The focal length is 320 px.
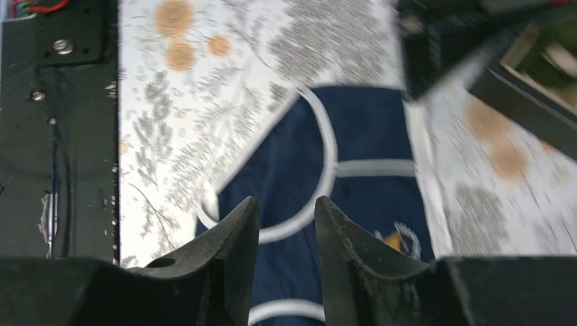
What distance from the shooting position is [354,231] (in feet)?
0.33

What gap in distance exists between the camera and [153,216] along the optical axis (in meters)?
0.30

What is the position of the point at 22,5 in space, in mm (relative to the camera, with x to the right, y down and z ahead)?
(-269, -160, 325)

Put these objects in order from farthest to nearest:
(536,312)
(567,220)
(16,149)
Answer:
(16,149), (567,220), (536,312)

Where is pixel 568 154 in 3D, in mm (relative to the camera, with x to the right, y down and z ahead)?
(229, -7, 262)

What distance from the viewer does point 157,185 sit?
299mm

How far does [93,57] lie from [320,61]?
217mm

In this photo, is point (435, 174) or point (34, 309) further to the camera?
point (435, 174)

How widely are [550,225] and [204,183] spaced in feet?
0.97

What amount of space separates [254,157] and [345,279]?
8.92 inches

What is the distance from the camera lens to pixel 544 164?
0.883 feet

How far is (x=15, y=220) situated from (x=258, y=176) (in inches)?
9.38

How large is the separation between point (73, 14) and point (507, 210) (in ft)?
1.44

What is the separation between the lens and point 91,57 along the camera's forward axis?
0.31 m

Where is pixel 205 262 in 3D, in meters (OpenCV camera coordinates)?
(-0.019, 0.023, 0.076)

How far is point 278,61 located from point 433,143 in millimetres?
156

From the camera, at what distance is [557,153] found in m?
0.27

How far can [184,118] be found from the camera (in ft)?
0.99

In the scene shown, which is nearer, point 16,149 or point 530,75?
point 530,75

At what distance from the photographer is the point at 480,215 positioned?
0.887 ft

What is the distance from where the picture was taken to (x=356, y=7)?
0.970 ft

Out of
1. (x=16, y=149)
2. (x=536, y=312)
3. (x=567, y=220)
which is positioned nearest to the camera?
(x=536, y=312)

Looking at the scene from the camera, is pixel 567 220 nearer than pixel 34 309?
No
